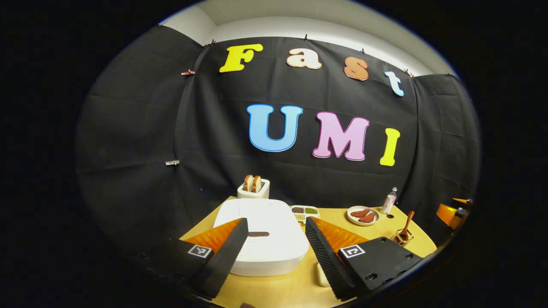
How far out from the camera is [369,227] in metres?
0.465

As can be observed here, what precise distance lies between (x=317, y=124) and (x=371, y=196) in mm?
681

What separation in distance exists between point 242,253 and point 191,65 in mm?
1245

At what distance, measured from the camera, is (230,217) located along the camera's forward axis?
0.353 metres

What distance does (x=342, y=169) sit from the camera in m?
0.745

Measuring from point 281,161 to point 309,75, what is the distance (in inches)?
24.74

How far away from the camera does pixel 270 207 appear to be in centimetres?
43.7

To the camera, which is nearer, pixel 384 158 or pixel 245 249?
pixel 245 249

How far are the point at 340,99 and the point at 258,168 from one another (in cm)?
68.2

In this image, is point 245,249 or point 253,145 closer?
point 245,249

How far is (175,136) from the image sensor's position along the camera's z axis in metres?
0.718

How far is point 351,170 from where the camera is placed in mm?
738

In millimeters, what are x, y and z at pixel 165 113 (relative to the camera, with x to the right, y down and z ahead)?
(-670, -302, 600)

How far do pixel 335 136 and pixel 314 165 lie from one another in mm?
226

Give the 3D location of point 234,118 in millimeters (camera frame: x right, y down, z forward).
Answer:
(-238, -264, 779)

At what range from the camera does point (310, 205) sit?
0.800m

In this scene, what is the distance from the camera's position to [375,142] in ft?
2.245

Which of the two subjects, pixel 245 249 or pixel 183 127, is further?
pixel 183 127

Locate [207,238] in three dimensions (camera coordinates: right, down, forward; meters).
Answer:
(-0.058, 0.081, 0.088)

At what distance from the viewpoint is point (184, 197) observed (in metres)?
0.758

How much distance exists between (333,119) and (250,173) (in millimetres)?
611
